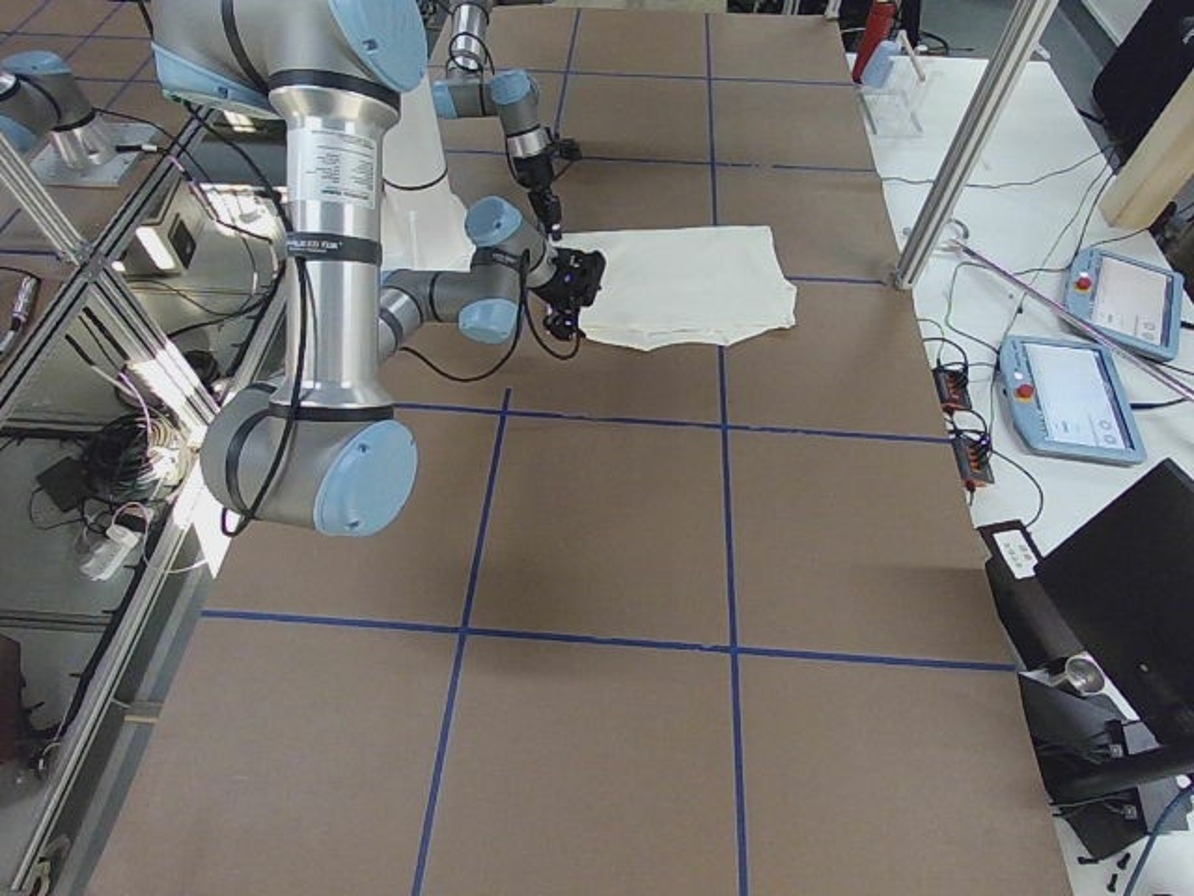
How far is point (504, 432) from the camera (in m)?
1.225
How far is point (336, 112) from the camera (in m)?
0.611
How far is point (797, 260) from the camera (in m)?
1.495
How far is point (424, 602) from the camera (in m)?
1.041
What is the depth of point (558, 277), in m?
1.073
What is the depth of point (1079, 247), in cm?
165.3
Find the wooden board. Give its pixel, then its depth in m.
(1157, 167), 1.590 m
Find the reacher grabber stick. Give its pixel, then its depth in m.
(950, 243), 1.661 m
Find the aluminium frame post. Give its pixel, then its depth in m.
(1025, 30), 1.011 m
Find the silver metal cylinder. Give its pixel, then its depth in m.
(1082, 671), 1.060 m
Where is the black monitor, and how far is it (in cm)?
(1125, 579), 86.1 cm
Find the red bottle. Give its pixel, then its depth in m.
(877, 27), 1.977 m
